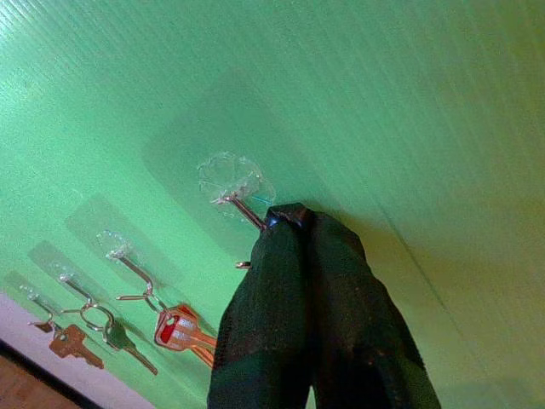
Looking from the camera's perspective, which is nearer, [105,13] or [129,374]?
[105,13]

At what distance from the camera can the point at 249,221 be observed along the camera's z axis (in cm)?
10.8

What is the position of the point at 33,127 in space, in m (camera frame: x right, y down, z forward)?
(-0.086, -0.026, 0.123)

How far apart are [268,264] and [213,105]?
42 mm

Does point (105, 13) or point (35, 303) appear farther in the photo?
point (35, 303)

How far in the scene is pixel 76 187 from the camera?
0.458ft

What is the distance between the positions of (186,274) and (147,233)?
0.02 m

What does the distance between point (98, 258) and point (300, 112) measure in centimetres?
14.6

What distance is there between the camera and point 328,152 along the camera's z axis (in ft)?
0.27

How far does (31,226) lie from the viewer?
7.49 inches

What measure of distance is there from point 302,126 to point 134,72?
4.7 cm

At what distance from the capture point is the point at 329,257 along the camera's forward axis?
0.266ft

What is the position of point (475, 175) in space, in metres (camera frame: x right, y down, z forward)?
(0.043, -0.005, 0.072)

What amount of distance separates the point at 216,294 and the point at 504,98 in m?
0.12

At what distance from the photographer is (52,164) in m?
0.14

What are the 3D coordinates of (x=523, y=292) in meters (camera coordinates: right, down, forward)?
(0.063, 0.023, 0.087)

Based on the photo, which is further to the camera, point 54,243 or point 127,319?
point 127,319

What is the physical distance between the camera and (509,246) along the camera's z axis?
80 millimetres

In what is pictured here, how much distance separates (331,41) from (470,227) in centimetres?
5.3

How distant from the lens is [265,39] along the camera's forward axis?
7.2 cm

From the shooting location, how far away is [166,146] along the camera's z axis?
102 mm

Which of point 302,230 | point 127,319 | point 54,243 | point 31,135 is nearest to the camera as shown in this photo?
point 302,230

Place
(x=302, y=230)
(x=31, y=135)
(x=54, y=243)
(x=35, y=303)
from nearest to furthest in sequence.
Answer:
(x=302, y=230) → (x=31, y=135) → (x=54, y=243) → (x=35, y=303)
